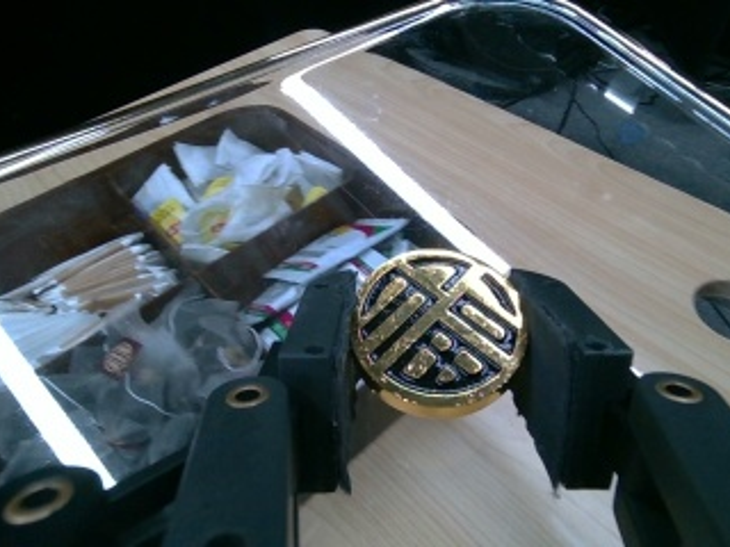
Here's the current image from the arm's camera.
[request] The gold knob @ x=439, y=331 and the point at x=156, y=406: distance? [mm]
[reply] approx 181 millimeters
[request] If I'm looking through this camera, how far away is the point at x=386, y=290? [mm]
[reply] Around 97 millimeters.
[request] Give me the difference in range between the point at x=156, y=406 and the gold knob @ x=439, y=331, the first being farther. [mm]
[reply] Roughly 137 millimeters farther from the camera.
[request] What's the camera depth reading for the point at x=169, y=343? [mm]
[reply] It's roughly 250 millimeters from the lens.
